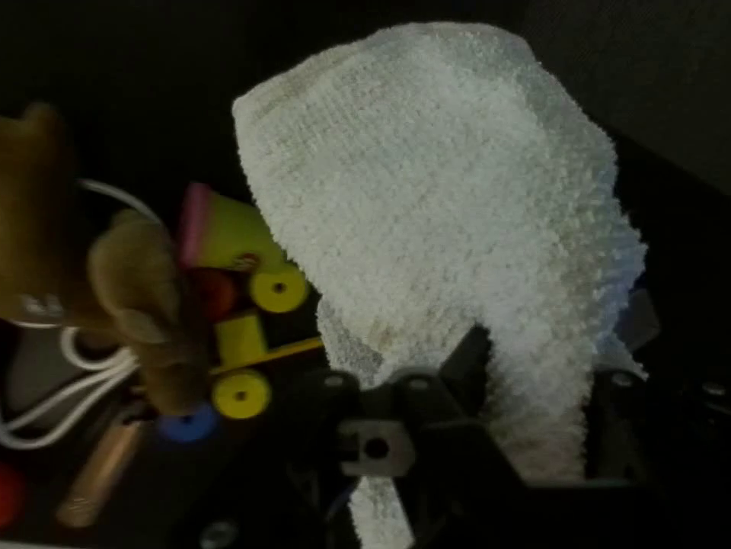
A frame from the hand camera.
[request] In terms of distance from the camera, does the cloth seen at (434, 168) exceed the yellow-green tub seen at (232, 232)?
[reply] Nope.
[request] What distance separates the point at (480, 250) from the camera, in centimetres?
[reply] 15.1
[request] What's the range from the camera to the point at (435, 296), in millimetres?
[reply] 155
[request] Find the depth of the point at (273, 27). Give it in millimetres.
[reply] 315
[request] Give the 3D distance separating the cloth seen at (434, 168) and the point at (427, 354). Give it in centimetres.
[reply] 5.5
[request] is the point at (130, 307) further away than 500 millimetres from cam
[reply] Nope.
